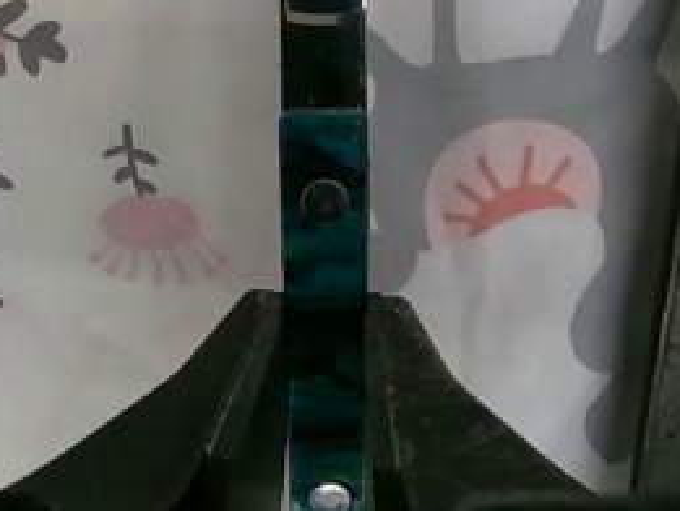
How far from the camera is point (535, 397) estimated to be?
166mm

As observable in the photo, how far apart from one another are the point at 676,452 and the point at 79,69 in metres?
0.111

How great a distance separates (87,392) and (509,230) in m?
0.083

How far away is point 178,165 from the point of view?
0.555ft

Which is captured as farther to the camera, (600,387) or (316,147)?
(600,387)

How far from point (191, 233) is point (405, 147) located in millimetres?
40

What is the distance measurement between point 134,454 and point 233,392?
0.018m

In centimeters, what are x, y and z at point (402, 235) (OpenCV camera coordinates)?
(1.0, -0.3, 16.3)

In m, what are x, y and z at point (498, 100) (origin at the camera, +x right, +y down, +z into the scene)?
(0.024, -0.023, 0.152)

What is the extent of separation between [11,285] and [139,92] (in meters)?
0.045

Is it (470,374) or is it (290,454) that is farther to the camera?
(470,374)

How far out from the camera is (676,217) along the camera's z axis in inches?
5.42

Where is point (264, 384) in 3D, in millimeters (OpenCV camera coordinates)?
(-8, 14, 112)

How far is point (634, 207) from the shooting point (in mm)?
152

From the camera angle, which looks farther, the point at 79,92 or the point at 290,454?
the point at 79,92

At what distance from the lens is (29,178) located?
0.176 meters

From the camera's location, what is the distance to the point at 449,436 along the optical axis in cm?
9.1

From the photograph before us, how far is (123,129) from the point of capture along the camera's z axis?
0.169 metres

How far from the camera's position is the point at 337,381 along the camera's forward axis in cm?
14.1

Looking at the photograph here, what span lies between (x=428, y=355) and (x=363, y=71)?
0.131ft

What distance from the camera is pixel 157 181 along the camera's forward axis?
17.1cm
